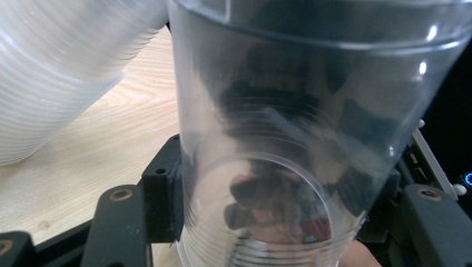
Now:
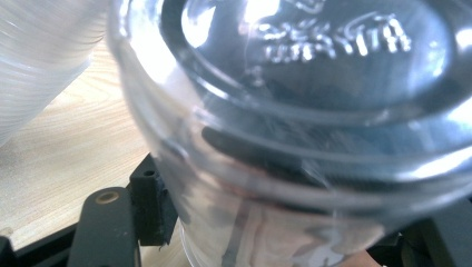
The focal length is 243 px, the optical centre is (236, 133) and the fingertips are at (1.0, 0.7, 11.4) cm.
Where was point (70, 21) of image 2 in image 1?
[114, 41]
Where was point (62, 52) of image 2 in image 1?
[103, 67]
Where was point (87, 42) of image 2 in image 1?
[124, 58]
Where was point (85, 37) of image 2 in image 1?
[123, 54]
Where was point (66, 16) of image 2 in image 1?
[111, 36]
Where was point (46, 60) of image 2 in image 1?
[88, 73]
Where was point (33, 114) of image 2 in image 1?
[69, 120]
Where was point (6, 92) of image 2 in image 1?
[51, 100]
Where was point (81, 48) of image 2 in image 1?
[119, 63]
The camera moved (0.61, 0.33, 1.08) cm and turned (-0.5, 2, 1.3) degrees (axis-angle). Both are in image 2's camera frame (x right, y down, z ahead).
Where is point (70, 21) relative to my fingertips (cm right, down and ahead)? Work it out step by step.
Match in image 1: (114, 41)
Lens distortion: small
Without the rotation = (114, 41) rotated by (0.5, -2, -1.3) degrees = (101, 40)
Disparity in x = 101 - 70 = 31 px
Pixels from centre = 101 - 236 = -135 px
Depth = (focal length * move right - pixels from centre * move ahead) / disparity = (243 * 0.61 - (-135) * 1.08) / 31 = (148.23 - (-145.8)) / 31 = 294.03 / 31 = 9.5 cm
Right of the camera = (x - centre x) * depth / focal length = (70 - 236) * 9.5 / 243 = -6.5 cm
Down from the camera = (y - centre y) * depth / focal length = (21 - 133) * 9.5 / 243 = -4.4 cm
Offset = (right, down, depth) - fingertips = (-6.5, -4.4, 9.5) - (1.0, 0.7, 11.4) = (-7.5, -5.1, -1.9) cm
Between the fingers? no
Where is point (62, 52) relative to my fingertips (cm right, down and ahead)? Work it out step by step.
Match in image 1: (103, 67)
Lens distortion: small
Without the rotation = (103, 67) rotated by (0.5, -2, -1.3) degrees = (90, 67)
Disparity in x = 90 - 62 = 28 px
Pixels from centre = 90 - 236 = -146 px
Depth = (focal length * move right - pixels from centre * move ahead) / disparity = (243 * 0.61 - (-146) * 1.08) / 28 = (148.23 - (-157.68)) / 28 = 305.91 / 28 = 10.9 cm
Right of the camera = (x - centre x) * depth / focal length = (62 - 236) * 10.9 / 243 = -7.8 cm
Down from the camera = (y - centre y) * depth / focal length = (52 - 133) * 10.9 / 243 = -3.6 cm
Offset = (right, down, depth) - fingertips = (-7.8, -3.6, 10.9) - (1.0, 0.7, 11.4) = (-8.8, -4.3, -0.5) cm
Between the fingers? no
